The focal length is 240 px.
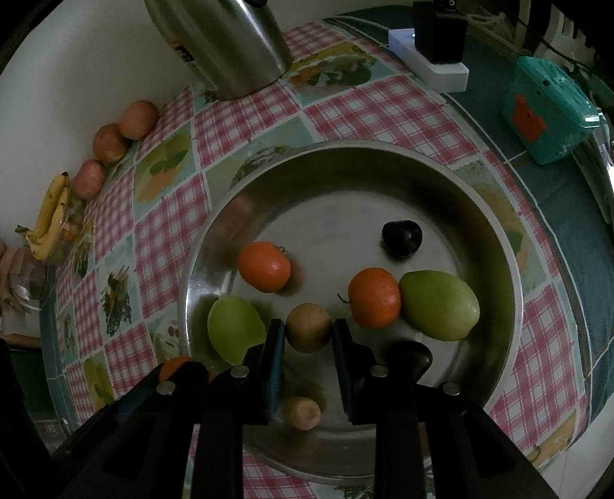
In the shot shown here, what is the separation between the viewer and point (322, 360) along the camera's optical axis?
15.6 centimetres

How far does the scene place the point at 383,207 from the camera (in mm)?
169

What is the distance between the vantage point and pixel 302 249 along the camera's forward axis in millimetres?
180

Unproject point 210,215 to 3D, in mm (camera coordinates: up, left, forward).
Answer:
(27, 74, 173)

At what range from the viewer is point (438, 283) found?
12.0 cm

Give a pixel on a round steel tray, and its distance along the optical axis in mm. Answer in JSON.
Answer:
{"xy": [499, 245], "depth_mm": 113}

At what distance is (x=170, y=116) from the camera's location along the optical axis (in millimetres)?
309

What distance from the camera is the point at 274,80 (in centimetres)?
25.1

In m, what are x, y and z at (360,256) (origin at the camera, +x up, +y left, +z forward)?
(-0.005, -0.038, 0.168)

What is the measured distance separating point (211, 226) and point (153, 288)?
0.12 metres

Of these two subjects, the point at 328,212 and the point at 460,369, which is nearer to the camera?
the point at 460,369

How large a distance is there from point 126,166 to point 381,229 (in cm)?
40.7

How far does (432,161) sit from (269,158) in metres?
0.14

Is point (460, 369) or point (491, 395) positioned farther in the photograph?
point (460, 369)

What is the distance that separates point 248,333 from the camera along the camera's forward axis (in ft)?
0.48

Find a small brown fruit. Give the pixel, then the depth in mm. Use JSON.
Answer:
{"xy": [302, 413], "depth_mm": 130}

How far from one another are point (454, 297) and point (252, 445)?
16.0cm

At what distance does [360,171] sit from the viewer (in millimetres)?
167

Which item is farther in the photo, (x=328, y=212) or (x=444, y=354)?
(x=328, y=212)

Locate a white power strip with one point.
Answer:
(446, 77)

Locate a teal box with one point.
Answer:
(550,108)
